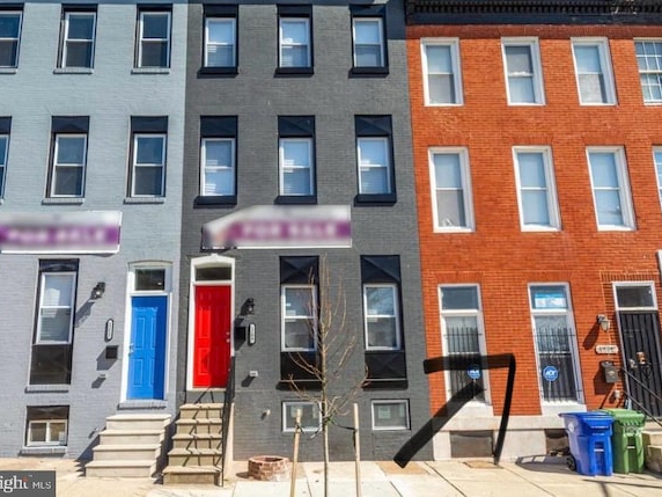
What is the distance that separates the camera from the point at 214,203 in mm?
11366

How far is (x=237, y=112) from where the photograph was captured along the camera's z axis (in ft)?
39.0

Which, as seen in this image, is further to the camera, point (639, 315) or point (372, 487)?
point (639, 315)

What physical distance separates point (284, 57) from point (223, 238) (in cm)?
457

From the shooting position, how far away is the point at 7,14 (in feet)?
41.0

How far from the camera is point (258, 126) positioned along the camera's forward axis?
11833 millimetres

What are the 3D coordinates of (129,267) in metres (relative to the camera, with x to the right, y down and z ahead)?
(-4.20, 0.39, 11.04)

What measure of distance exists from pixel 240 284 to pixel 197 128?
12.1 ft

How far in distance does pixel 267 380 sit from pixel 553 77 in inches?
372

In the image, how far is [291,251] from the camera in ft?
36.9

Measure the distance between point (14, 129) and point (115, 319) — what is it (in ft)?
15.9

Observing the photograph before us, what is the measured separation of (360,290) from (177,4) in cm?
796

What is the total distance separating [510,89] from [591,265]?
4.48 m

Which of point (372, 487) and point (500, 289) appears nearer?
point (372, 487)

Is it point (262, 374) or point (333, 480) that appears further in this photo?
point (262, 374)

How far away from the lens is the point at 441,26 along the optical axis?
12.4 meters

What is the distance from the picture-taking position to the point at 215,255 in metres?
11.1

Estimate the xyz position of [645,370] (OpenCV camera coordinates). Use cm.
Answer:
(653, 253, 1071)

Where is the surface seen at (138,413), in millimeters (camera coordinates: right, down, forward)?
(-3739, 3192, 10300)

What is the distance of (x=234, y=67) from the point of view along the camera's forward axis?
12.1m

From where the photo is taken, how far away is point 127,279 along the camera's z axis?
1098cm
